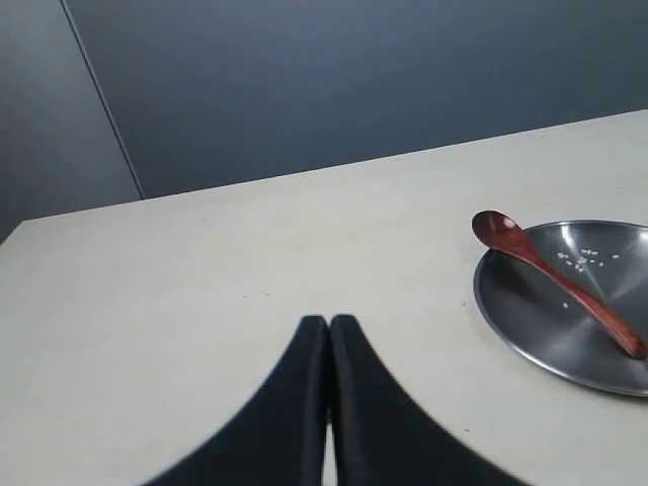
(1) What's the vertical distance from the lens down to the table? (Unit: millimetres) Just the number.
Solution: 291
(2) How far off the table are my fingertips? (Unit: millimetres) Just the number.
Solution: 203
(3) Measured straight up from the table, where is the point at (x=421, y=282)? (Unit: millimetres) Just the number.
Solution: 0
